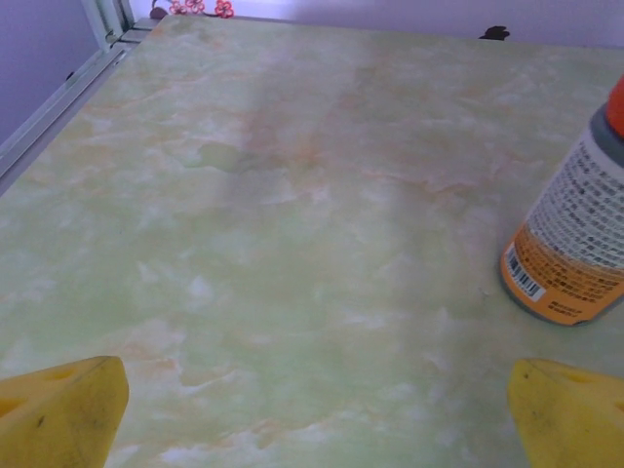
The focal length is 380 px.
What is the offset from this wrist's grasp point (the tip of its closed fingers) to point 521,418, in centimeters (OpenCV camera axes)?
(4.9, 1.5, -0.3)

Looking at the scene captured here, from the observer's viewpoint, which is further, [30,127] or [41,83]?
[41,83]

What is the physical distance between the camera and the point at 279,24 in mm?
380

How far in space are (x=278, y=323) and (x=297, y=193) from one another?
8.4 cm

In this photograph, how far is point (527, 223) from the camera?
168 mm

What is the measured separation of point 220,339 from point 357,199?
0.361ft

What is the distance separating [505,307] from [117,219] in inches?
8.14

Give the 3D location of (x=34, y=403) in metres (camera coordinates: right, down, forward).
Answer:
(-0.050, 0.031, 0.069)

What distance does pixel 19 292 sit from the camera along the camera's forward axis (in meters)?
0.18

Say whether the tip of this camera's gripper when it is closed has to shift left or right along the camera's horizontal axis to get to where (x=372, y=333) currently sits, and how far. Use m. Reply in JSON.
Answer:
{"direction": "right", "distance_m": 0.026}

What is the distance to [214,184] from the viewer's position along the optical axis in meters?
0.23

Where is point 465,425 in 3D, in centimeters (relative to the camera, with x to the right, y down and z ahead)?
(6.0, 7.5, 14.8)

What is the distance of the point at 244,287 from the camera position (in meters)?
0.18

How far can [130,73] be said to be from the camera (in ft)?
1.03

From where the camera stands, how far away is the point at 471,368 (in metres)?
0.16

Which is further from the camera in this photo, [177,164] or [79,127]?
[79,127]

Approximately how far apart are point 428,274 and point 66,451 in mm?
160

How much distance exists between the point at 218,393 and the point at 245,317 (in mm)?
35

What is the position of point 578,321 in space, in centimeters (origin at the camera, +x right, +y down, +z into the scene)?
(11.8, 3.9, 16.8)

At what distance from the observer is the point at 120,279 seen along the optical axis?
0.19m

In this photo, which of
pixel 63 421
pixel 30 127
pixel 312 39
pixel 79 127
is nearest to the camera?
pixel 63 421

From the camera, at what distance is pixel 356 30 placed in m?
0.38

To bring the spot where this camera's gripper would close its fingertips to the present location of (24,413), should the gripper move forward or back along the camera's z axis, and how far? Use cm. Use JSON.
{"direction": "back", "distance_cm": 2.9}

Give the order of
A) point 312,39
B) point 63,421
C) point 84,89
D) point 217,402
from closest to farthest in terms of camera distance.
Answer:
1. point 63,421
2. point 217,402
3. point 84,89
4. point 312,39

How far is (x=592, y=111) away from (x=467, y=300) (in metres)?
0.22

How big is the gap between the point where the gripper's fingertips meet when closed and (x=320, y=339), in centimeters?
7.6

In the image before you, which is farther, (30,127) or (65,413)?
(30,127)
